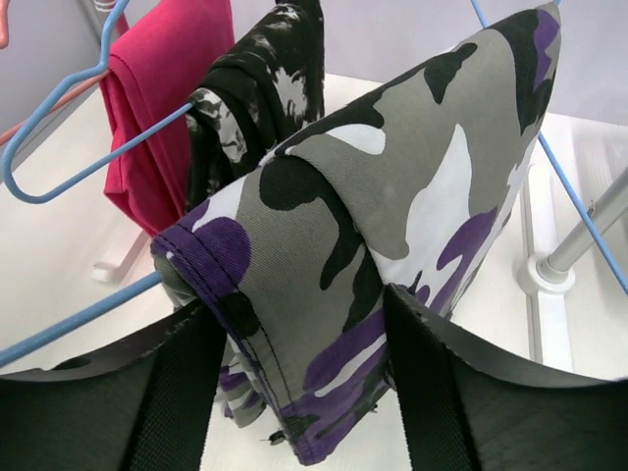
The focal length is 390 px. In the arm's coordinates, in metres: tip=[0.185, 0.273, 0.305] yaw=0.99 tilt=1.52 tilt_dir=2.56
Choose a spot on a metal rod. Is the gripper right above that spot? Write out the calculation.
Metal rod: pixel (611, 205)
Going straight down, the gripper lands at: (304, 290)
Offset right in the picture ≈ 0.276 m
Offset up in the picture ≈ 0.159 m
Picture right, in the arm's axes = (cos(yaw), sin(yaw)) = (cos(0.99), sin(0.99)) = (0.549, 0.836)
Picture up, in the arm's axes = (-sin(yaw), cos(yaw)) = (-0.836, 0.549)
Move = offset right × picture right + offset up × picture up = 0.276 × (0.549, 0.836) + 0.159 × (-0.836, 0.549) = (0.019, 0.318) m
Goal = tip + move = (0.185, 0.273) + (0.019, 0.318) = (0.204, 0.591) m
Length of the move = √(0.019² + 0.318²) = 0.319 m
Lined up (within 0.02 m)? 0.319 ≥ 0.02, so no
